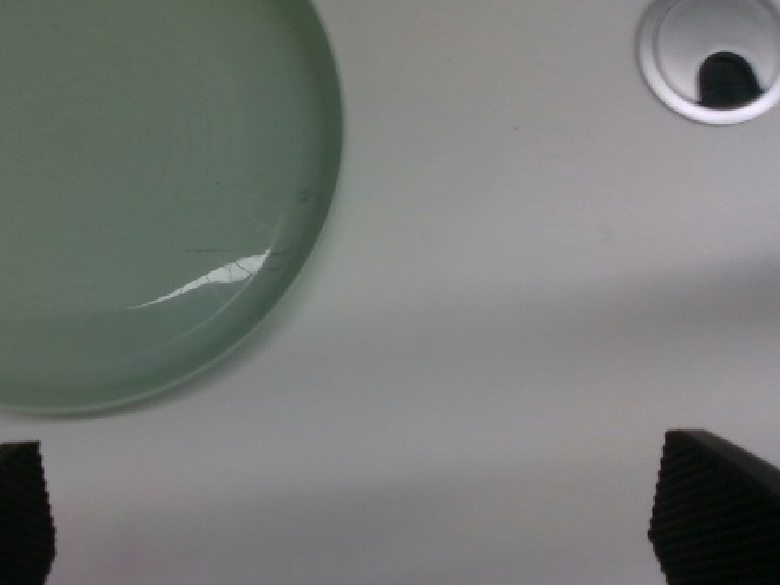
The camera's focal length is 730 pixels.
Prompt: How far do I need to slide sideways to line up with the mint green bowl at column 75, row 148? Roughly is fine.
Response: 10 centimetres to the left

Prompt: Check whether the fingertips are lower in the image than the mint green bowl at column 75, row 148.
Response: yes

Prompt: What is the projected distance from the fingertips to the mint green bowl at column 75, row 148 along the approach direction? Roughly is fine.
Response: 16 centimetres

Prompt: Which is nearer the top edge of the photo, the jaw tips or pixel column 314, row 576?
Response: the jaw tips

